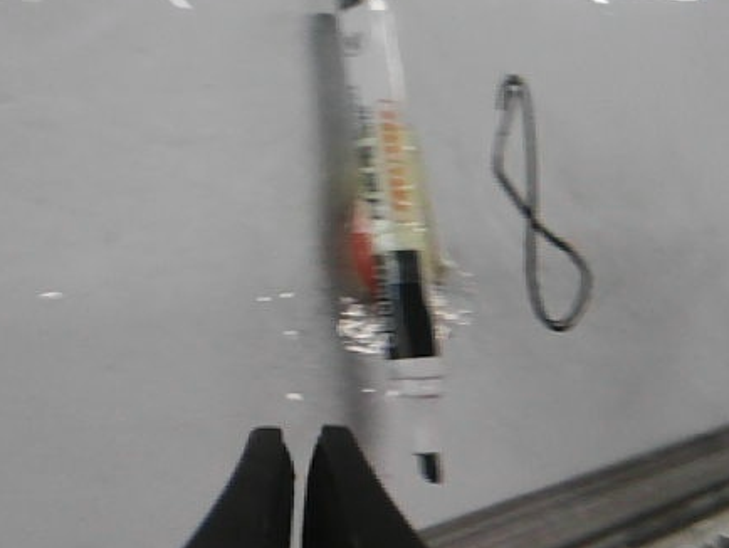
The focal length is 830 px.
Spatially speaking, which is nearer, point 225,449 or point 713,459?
point 225,449

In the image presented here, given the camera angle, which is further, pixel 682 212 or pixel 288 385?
pixel 682 212

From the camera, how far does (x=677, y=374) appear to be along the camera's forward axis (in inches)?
12.68

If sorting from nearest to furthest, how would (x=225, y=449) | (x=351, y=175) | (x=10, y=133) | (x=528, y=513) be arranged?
(x=10, y=133) < (x=225, y=449) < (x=351, y=175) < (x=528, y=513)

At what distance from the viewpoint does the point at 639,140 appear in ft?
1.06

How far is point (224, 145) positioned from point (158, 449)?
0.259 ft

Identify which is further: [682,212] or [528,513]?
[682,212]

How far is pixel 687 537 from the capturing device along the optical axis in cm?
52.9

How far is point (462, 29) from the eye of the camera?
0.888 feet

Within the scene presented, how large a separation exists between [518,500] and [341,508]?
0.19 m

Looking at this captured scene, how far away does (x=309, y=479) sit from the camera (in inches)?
3.97

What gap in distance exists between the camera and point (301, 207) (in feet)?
0.74

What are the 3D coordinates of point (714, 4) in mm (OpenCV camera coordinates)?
(149, -115, 366)

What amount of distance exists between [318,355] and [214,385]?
0.105 feet

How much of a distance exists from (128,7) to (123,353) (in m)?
0.09

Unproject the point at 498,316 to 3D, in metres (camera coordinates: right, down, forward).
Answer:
(0.043, 0.014, 0.270)

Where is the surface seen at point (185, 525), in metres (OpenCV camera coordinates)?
(-0.044, 0.061, 0.201)

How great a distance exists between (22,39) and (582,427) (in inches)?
8.33

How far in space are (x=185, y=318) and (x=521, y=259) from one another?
0.401 feet

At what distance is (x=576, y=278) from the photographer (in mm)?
294

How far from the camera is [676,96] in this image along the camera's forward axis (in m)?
0.34

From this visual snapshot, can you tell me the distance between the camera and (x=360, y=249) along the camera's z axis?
0.23 meters

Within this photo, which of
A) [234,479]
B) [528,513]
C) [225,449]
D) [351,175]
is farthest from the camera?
[528,513]
